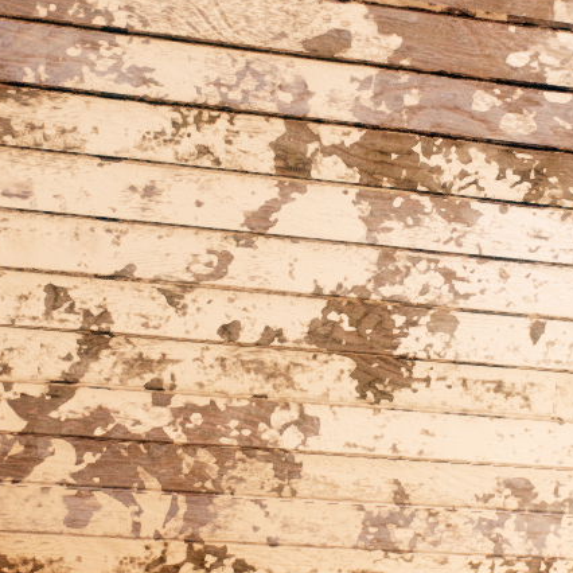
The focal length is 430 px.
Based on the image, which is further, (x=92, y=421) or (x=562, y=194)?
(x=92, y=421)

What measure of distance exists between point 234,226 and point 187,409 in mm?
742

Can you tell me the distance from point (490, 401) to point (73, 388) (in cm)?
162

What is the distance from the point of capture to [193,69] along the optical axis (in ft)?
4.69

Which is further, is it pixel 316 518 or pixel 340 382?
pixel 316 518

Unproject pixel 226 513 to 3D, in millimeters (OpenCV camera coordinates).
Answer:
(-229, 893, 1900)

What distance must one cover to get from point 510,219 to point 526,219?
0.06 m

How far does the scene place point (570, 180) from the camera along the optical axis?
1.49 m

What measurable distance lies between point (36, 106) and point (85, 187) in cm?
31

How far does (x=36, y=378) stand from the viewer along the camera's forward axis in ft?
5.72

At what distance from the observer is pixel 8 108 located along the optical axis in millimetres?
1487

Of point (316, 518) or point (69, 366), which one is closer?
point (69, 366)

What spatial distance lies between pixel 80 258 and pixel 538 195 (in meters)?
1.70

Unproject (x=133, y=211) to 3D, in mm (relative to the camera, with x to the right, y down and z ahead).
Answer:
(-538, -276, 1563)

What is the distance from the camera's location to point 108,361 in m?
1.73

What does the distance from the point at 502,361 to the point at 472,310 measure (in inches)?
9.7

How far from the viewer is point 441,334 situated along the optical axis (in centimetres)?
167

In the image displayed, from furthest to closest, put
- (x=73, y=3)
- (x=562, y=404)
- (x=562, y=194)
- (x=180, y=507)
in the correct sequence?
(x=180, y=507) > (x=562, y=404) > (x=562, y=194) > (x=73, y=3)

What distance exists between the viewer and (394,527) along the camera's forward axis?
6.24 feet

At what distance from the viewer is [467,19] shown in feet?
4.45

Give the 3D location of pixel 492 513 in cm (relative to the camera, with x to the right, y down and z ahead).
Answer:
(88, 94, 189)

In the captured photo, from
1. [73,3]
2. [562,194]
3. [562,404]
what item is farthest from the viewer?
[562,404]

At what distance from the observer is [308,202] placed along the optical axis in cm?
154
